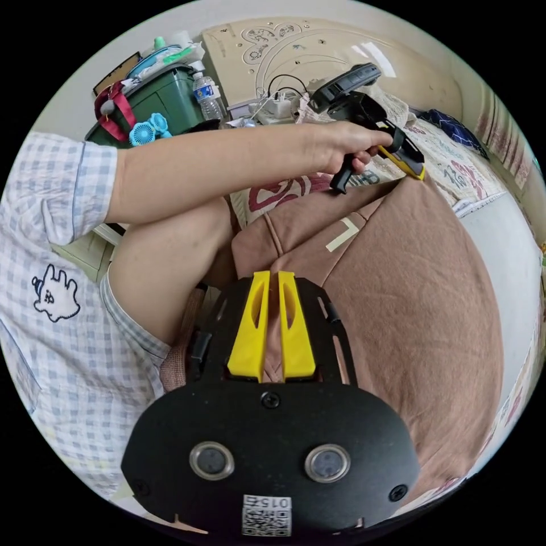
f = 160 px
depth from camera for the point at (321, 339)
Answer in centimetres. 7.2 cm
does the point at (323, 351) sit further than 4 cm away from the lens yes
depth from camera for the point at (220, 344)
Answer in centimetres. 7.0 cm
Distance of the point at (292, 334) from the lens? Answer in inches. 2.9 in
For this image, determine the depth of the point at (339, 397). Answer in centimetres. 4.3 cm
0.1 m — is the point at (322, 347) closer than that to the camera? yes
